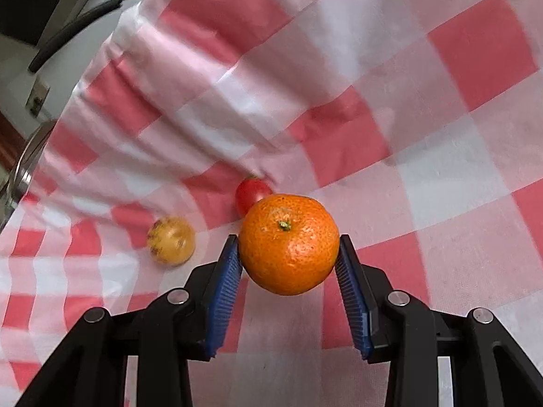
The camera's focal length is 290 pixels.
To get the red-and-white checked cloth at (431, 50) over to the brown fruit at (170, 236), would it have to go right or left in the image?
left

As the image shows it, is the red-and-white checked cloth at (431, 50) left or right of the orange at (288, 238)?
right

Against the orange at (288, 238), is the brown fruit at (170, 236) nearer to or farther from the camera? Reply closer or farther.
farther

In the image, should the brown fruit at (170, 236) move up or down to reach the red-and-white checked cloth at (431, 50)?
up

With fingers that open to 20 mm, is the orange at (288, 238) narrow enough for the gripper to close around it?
no

